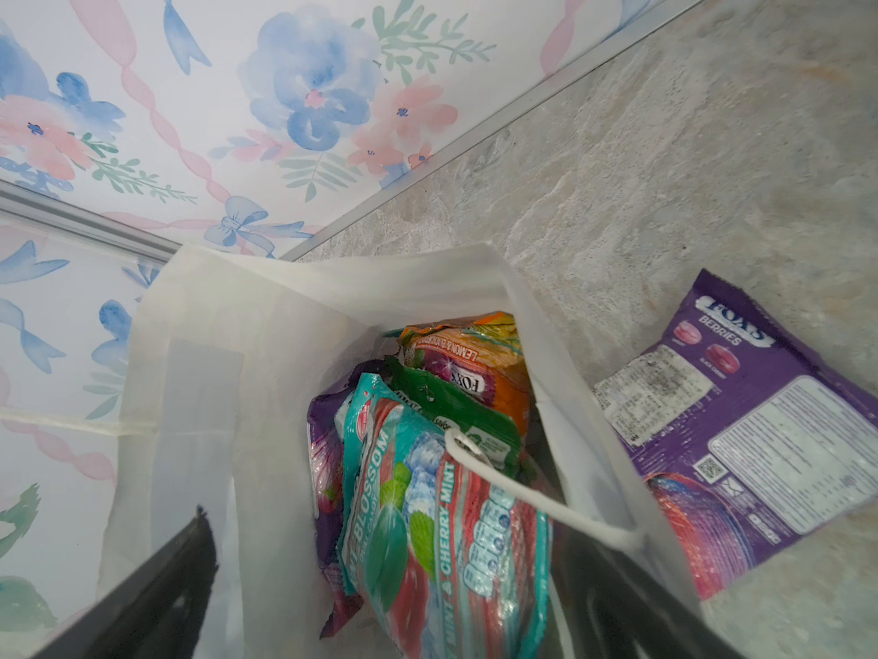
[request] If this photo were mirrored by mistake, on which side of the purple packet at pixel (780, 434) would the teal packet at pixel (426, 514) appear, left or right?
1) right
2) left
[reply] 1
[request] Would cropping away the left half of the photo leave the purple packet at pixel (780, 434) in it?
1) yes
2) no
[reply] 1
